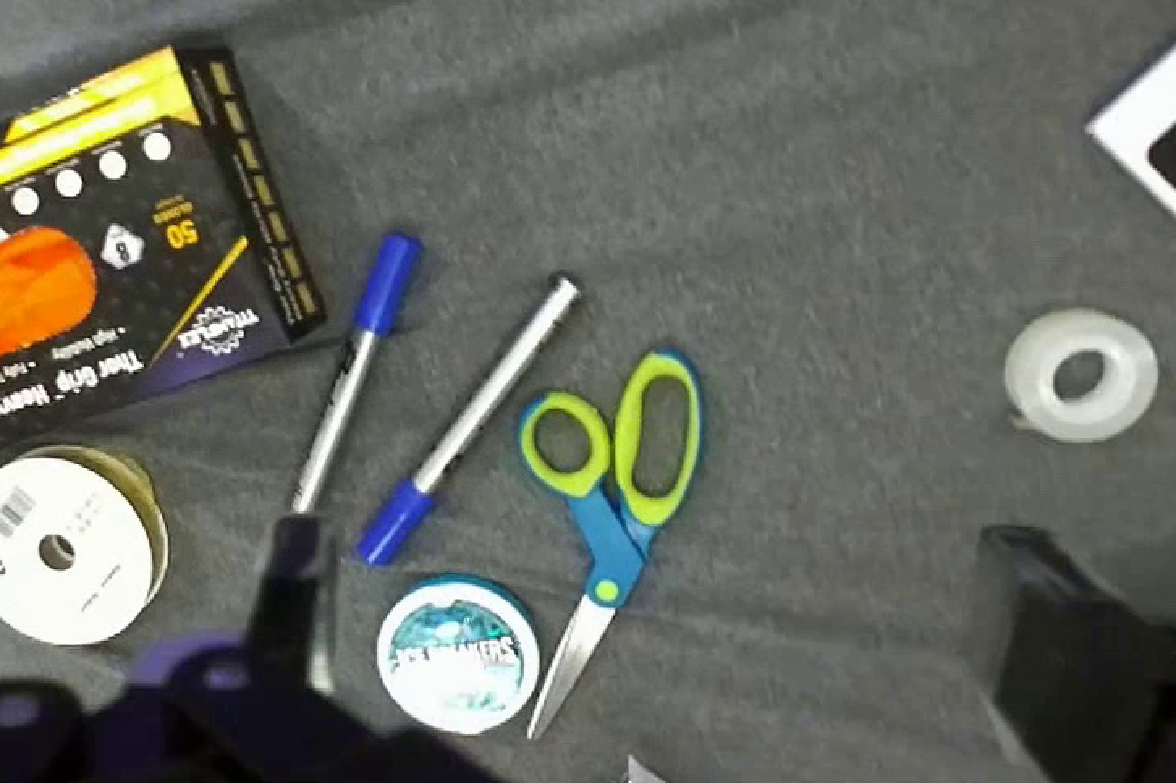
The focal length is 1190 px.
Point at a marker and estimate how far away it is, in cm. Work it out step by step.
Location: (405, 510)
Edge pixels: (366, 560), (575, 283)
Size in the image = √((575 − 366)² + (560 − 283)²) = 347 px
Actual size ≈ 16.6 cm
Depth = focal length × actual size / size in the image = 1190 × 16.6 / 347 = 56.9 cm
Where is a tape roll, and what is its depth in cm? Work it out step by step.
Location: (1087, 418)
Edge pixels: (1081, 309), (1081, 442)
Size in the image = 442 − 309 = 133 px
Actual size ≈ 5.8 cm
Depth = focal length × actual size / size in the image = 1190 × 5.8 / 133 = 51.9 cm
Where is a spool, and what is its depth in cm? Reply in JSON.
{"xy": [67, 539], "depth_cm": 59.0}
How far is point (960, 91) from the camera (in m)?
0.488
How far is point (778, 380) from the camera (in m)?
0.533
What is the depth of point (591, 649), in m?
0.577
